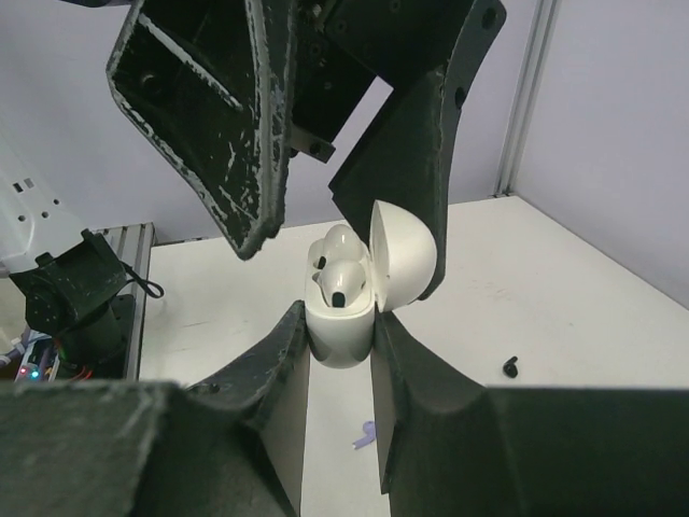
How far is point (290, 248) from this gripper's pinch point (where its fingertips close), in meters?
0.54

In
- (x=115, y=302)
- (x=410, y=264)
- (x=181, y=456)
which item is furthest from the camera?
(x=115, y=302)

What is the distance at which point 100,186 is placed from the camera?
68.2 cm

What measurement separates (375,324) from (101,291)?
1.274ft

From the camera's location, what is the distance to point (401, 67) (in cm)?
17.0

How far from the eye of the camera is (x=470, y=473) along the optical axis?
0.154 feet

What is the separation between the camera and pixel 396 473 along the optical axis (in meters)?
0.08

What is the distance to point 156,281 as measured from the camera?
0.60 metres

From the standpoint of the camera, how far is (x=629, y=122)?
0.63 m

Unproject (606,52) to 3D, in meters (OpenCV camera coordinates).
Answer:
(0.404, -0.324, 0.642)

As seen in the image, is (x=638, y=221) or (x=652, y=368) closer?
(x=652, y=368)

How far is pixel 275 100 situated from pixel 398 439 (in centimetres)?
7.6

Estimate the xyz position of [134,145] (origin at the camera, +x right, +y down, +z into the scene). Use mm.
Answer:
(-338, -184, 662)

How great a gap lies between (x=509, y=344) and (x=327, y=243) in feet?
1.44

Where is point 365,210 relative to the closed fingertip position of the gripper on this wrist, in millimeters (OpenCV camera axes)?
(9, -37, 14)

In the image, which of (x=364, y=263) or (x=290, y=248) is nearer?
(x=364, y=263)

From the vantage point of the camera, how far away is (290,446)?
8.5 cm

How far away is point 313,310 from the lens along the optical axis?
11.5cm

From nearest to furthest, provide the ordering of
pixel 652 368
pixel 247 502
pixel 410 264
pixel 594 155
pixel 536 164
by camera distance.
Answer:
pixel 247 502, pixel 410 264, pixel 652 368, pixel 594 155, pixel 536 164

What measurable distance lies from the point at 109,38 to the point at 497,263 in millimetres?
649

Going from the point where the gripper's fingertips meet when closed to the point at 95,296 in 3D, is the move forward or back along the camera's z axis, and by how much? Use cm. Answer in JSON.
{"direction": "forward", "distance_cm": 26.3}

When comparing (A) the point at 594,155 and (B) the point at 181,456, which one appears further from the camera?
(A) the point at 594,155

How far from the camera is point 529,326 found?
0.53m

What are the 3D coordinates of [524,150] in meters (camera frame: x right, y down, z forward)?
(0.366, -0.228, 0.854)

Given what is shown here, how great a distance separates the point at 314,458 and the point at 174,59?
354 millimetres

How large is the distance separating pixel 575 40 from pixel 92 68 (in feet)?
2.48

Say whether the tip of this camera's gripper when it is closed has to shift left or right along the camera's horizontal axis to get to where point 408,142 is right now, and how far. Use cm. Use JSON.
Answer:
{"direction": "right", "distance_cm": 2.5}
